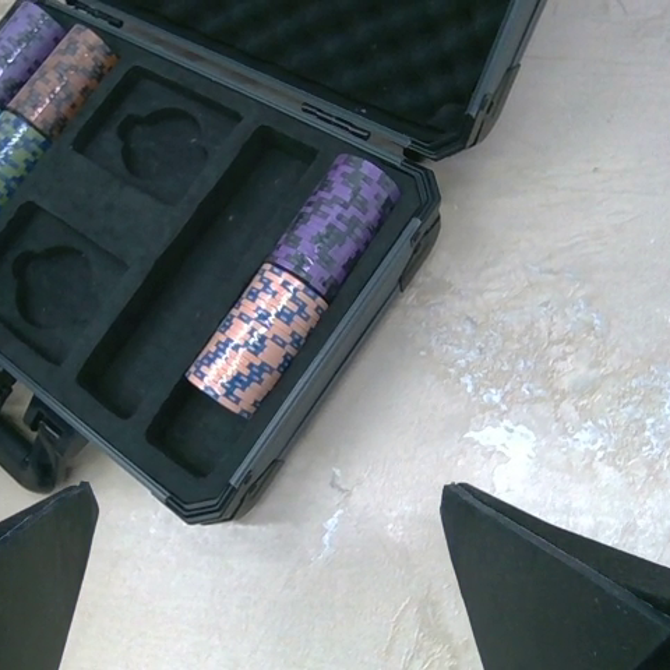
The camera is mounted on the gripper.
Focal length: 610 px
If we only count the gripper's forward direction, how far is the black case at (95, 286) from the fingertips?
Approx. 0.195 m.
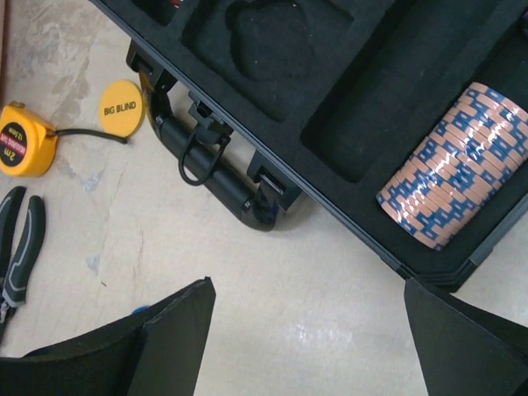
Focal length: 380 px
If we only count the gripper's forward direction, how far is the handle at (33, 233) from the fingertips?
Approx. 0.145 m.
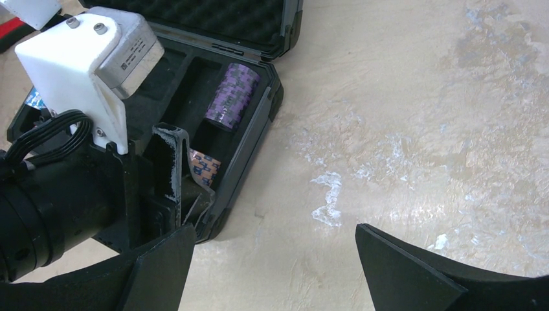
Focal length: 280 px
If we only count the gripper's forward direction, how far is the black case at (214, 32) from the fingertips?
Approx. 0.268 m.
